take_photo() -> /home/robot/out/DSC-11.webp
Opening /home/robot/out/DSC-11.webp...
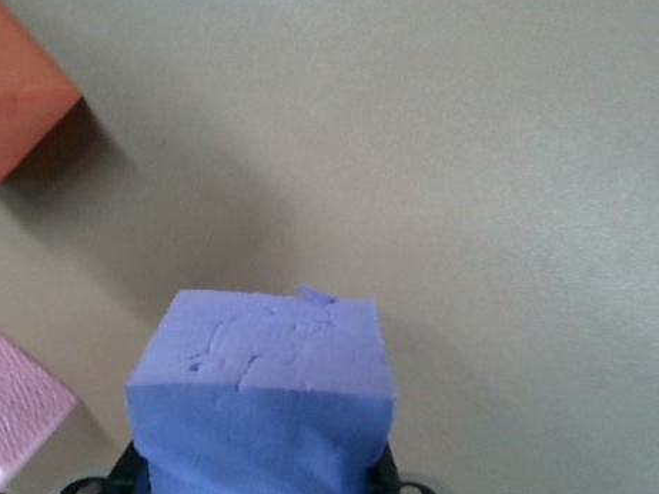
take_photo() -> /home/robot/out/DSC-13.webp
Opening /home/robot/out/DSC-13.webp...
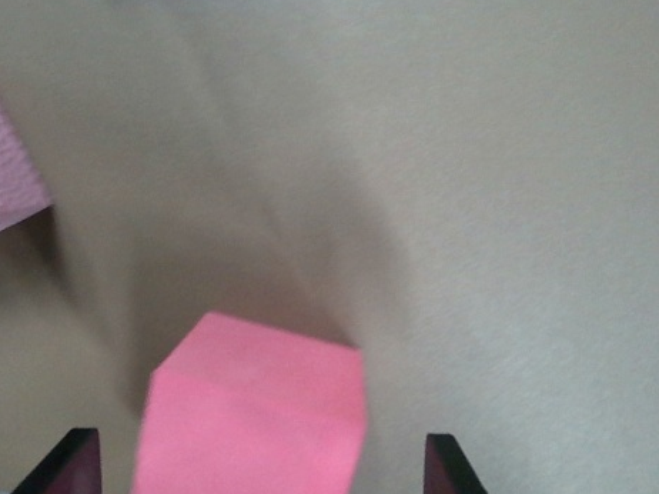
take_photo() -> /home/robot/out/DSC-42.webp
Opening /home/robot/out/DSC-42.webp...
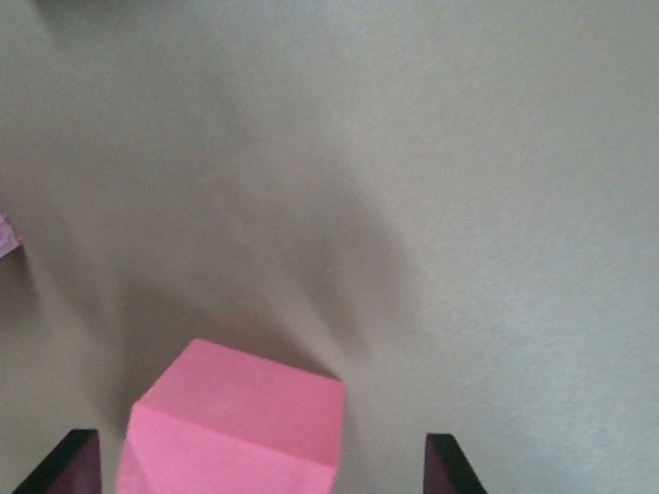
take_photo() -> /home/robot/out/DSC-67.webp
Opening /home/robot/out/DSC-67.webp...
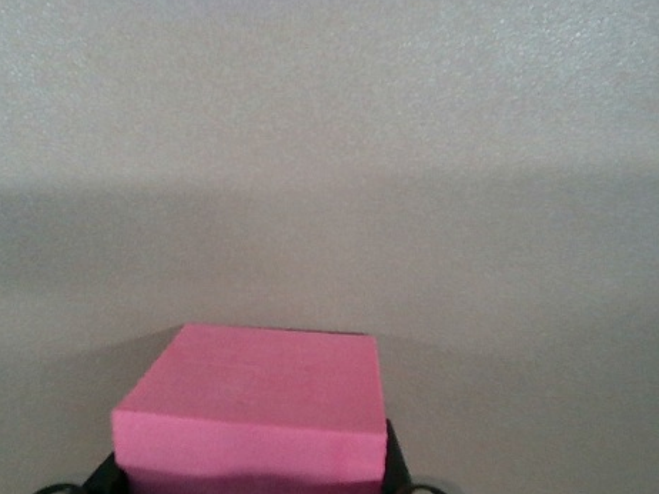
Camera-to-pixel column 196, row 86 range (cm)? The camera is 15.7cm from pixel column 196, row 86.
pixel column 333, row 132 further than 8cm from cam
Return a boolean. true
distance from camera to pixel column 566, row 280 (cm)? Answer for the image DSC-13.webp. Looks like 20.0cm.
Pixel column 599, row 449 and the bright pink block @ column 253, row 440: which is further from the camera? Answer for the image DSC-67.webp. Pixel column 599, row 449 is more distant.
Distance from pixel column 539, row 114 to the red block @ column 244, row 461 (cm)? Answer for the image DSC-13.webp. Approximately 14.5cm.
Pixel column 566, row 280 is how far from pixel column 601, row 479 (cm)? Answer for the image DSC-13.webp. That's roughly 7.9cm.
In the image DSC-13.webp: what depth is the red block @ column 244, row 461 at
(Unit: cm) Close to 14.0cm.
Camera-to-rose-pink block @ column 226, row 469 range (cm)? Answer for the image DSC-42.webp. Its depth is about 14.3cm.
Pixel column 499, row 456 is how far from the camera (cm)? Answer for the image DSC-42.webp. Around 21.0cm.
